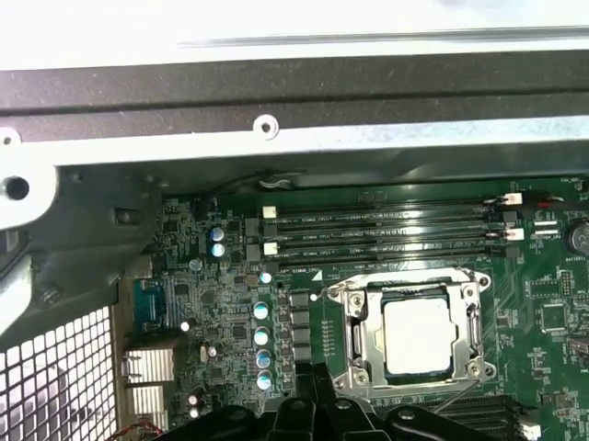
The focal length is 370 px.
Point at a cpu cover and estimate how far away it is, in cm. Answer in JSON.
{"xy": [363, 330], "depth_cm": 21.4}
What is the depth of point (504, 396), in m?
0.222
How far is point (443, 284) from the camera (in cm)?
21.8
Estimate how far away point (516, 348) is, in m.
0.226
